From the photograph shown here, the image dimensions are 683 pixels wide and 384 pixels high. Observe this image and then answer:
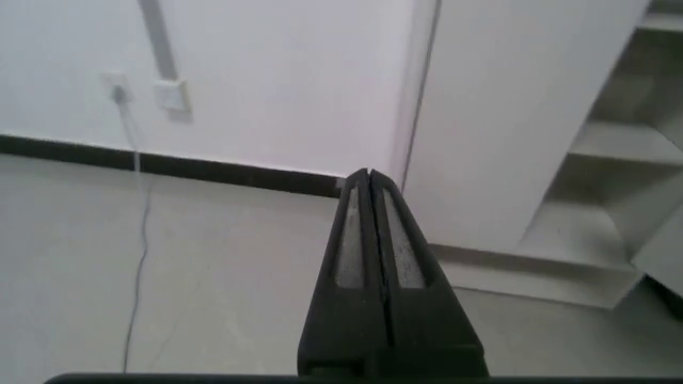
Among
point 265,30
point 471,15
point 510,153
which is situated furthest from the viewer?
point 265,30

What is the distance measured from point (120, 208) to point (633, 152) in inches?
34.85

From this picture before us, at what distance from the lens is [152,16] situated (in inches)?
22.44

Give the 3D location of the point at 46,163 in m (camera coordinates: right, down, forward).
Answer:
(-0.672, -0.074, 0.784)

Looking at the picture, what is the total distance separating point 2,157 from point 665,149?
1272 mm

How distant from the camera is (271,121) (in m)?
0.666

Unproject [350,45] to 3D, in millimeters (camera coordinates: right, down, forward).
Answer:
(17, -247, 565)

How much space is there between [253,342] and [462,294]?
0.353m

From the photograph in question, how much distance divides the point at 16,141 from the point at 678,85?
1250mm

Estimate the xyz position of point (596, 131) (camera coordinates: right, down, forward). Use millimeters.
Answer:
(378, -95, 506)

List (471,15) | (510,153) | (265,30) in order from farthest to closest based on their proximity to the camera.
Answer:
(265,30)
(510,153)
(471,15)

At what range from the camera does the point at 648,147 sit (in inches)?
18.68

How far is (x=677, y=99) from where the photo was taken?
19.00 inches

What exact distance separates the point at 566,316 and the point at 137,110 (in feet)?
2.883

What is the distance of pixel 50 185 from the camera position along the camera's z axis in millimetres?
745

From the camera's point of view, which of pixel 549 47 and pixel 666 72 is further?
pixel 666 72

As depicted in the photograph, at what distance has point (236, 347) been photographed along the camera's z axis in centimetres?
51.4

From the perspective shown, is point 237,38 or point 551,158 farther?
point 237,38

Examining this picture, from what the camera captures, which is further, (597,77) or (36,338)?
(36,338)

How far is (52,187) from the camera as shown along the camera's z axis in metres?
0.740

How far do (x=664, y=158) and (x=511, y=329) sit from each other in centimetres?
32.2

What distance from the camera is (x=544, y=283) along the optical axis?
600 millimetres

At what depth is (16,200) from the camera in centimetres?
71.3
